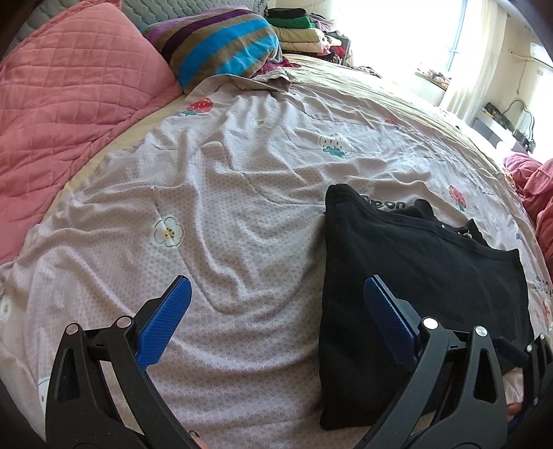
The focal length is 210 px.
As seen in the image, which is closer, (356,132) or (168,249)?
(168,249)

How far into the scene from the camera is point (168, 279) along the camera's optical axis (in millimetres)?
155

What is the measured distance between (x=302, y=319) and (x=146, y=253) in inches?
5.69

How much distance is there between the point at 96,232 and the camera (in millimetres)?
163

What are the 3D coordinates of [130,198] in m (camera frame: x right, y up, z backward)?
(-0.159, 0.024, -0.193)

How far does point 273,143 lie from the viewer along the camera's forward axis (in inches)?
11.66

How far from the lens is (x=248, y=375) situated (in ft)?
0.372

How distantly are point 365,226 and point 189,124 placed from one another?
31.2cm

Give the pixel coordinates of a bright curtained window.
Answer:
(432,38)

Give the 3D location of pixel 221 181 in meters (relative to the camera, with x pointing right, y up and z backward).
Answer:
(-0.062, 0.044, -0.232)

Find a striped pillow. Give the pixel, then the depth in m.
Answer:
[221, 48], 0.406 m

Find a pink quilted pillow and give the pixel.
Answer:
[69,89]

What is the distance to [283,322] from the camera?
0.146 metres

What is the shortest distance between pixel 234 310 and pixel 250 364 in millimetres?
44

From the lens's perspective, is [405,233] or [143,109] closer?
[405,233]

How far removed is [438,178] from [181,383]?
508 mm

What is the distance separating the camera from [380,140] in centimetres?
38.4

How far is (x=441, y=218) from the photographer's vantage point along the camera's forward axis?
0.265 meters

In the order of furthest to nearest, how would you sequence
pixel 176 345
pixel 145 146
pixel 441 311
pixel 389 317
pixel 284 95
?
pixel 284 95
pixel 145 146
pixel 441 311
pixel 176 345
pixel 389 317

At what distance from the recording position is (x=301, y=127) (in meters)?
0.353
